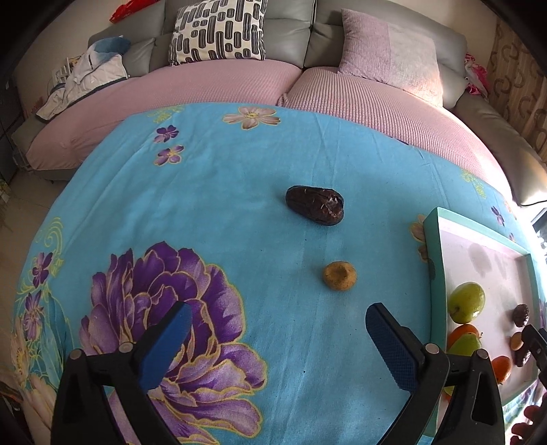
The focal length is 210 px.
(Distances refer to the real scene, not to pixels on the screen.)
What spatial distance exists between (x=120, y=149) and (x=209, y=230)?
0.236m

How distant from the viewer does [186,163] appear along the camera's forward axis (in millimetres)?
225

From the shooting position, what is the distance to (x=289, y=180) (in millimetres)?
219

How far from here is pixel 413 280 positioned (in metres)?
0.168

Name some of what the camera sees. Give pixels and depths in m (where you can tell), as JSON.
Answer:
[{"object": "pink pillow", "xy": [390, 65]}, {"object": "dark wrinkled date", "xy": [316, 210], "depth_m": 0.176}, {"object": "small tan fruit", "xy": [339, 275], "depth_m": 0.152}, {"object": "patterned cushion", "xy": [218, 30]}]

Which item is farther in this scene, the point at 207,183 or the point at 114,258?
the point at 207,183

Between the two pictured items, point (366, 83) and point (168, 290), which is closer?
point (168, 290)

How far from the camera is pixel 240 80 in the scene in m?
0.402

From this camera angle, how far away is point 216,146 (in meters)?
0.242

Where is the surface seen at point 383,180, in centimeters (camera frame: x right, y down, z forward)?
(13.3, -7.6, 23.2)

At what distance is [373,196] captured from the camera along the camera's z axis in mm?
218

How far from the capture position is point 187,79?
41.3 centimetres

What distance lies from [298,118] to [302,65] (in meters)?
0.644

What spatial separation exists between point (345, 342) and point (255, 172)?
0.189 m

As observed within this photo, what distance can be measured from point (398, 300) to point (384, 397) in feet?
0.281

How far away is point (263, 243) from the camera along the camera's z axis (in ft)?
0.591

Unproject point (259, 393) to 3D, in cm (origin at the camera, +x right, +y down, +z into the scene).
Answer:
(-1.2, 10.7, 11.9)

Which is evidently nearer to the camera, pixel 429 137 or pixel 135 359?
pixel 135 359
